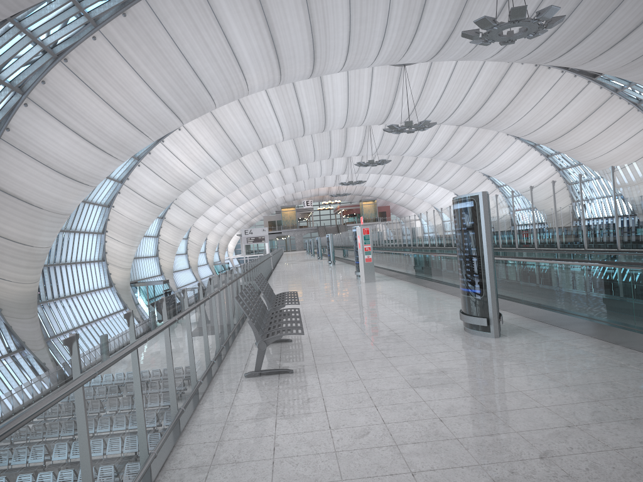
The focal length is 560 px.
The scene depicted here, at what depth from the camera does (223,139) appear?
4519 centimetres

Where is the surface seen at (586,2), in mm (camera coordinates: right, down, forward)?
(13260, -11942, 27833)

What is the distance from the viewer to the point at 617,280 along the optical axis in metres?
6.23

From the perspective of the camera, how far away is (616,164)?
164ft

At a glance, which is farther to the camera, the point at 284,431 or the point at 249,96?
the point at 249,96

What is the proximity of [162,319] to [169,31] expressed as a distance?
2329 centimetres

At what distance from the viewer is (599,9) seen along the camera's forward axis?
28.3m

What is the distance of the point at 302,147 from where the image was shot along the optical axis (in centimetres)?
6350

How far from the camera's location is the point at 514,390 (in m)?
4.79

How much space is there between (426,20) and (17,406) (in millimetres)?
29739

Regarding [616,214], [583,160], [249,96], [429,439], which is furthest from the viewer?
[583,160]

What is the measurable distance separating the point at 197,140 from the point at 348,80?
500 inches

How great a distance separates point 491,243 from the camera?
7.12m

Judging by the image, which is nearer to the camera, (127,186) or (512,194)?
(512,194)

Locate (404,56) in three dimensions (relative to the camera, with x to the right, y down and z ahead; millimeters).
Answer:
(4909, -10912, 32858)

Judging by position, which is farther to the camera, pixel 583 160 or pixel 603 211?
pixel 583 160

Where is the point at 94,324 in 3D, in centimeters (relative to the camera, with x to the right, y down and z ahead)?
(-1618, 598, 3970)

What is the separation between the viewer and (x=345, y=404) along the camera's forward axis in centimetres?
479

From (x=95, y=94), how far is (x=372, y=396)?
24978mm

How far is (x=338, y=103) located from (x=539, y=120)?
17.7 metres

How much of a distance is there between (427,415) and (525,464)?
1108 millimetres

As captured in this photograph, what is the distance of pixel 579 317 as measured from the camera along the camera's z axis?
23.0ft

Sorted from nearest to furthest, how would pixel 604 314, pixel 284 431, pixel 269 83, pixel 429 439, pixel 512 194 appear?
1. pixel 429 439
2. pixel 284 431
3. pixel 604 314
4. pixel 512 194
5. pixel 269 83
